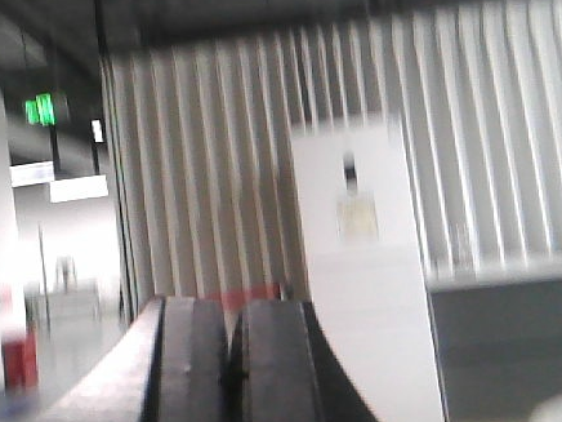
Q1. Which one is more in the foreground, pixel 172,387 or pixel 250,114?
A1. pixel 172,387

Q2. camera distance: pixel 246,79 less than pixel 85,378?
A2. no

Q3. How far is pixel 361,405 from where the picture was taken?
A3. about 8.7 centimetres

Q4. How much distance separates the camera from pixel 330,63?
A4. about 364.7 centimetres

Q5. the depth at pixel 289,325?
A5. about 10.6 centimetres

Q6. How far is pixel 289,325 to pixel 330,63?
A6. about 365.5 centimetres

